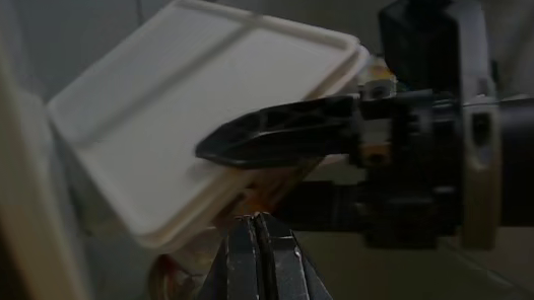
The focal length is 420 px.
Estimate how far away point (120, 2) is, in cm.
43.5
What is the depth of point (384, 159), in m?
0.156
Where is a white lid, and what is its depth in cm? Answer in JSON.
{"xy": [205, 64], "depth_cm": 27.5}
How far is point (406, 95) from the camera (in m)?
0.151
